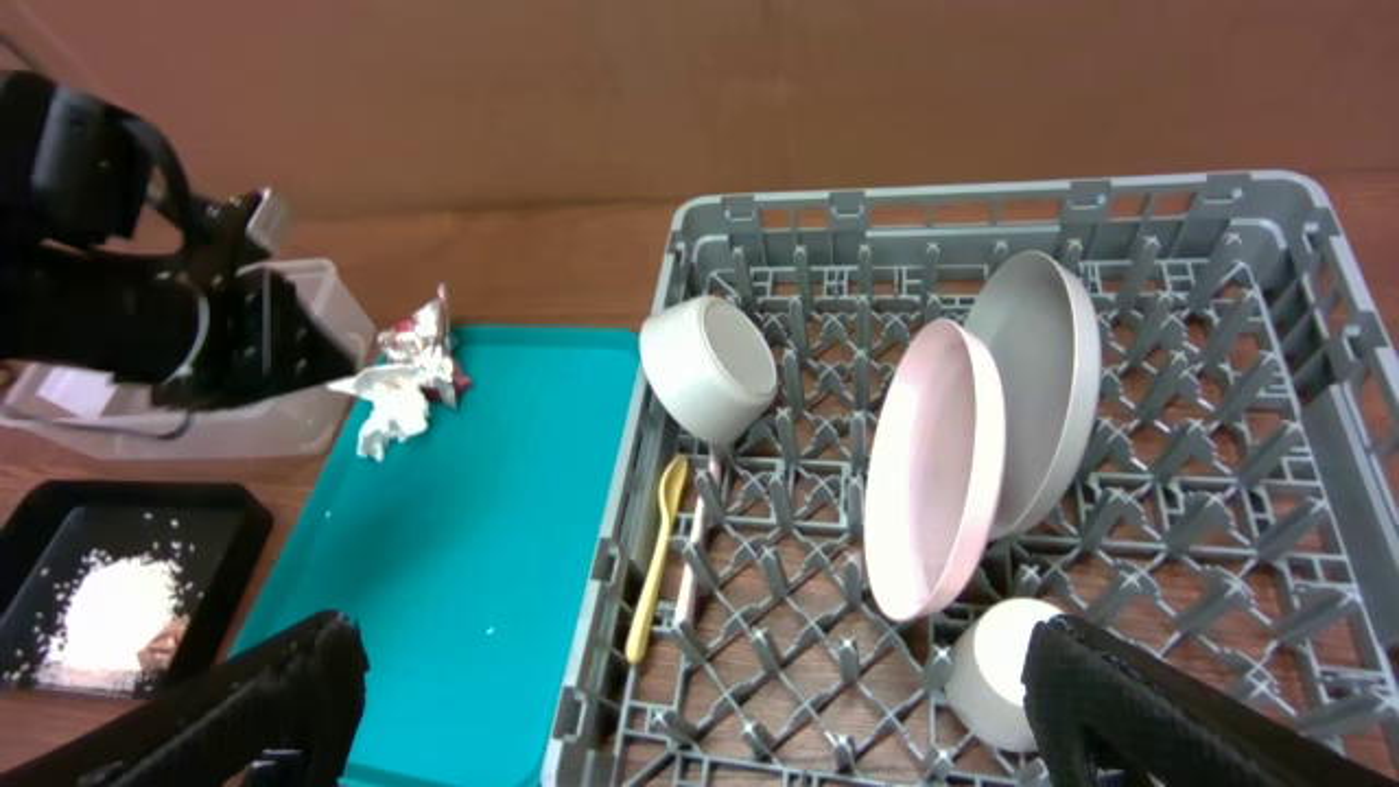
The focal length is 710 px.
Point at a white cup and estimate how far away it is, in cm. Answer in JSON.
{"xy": [707, 357], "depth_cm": 50.0}
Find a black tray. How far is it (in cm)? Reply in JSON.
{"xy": [75, 517], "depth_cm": 71.3}
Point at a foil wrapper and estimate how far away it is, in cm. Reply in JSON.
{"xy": [420, 379], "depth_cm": 67.2}
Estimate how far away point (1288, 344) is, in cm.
52.2
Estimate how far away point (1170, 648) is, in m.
0.443
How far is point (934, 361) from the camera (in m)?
0.471
